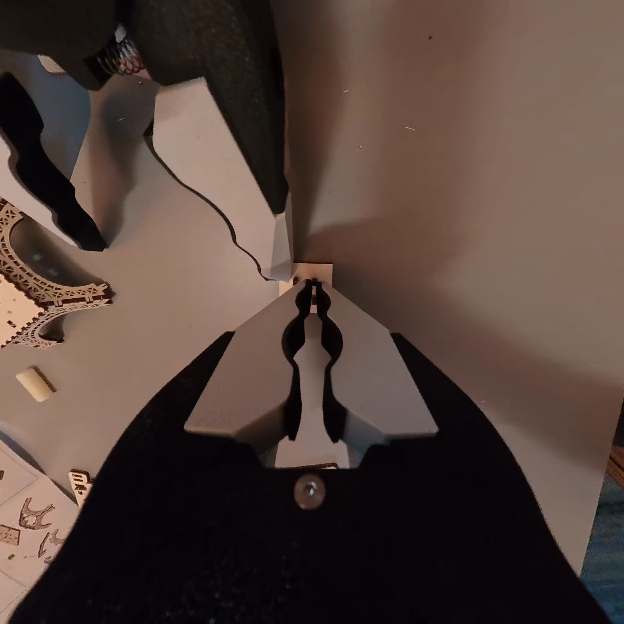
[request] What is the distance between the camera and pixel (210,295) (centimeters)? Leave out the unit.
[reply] 17
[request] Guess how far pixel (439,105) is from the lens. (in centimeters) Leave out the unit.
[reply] 12
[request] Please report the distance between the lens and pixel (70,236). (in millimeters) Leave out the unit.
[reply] 122
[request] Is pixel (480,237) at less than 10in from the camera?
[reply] yes
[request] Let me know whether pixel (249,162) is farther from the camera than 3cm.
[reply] yes
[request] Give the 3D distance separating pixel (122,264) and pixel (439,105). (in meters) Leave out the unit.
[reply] 0.19
